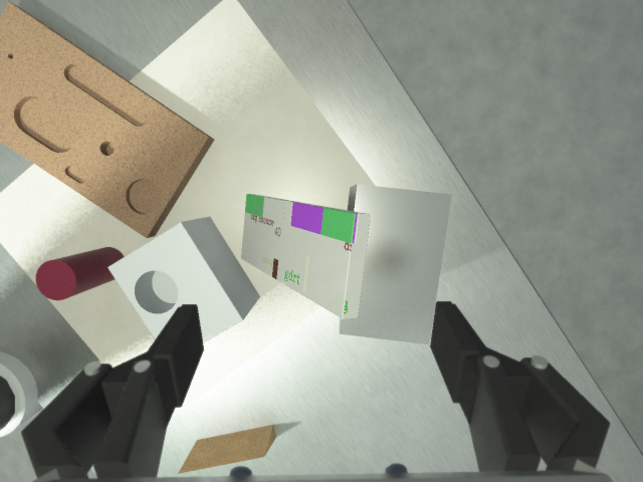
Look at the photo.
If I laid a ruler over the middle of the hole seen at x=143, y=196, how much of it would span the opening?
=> about 3.4cm
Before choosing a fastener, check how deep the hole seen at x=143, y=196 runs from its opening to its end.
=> about 0.6cm
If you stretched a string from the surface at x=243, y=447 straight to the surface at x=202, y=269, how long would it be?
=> about 19.5cm
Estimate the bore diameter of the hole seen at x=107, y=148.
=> about 1.4cm
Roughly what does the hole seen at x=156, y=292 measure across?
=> about 3.7cm
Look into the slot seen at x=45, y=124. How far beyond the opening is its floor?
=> about 0.7cm
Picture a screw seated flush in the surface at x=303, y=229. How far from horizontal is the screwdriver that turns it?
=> about 33°
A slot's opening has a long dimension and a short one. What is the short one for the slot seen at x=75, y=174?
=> about 1.0cm
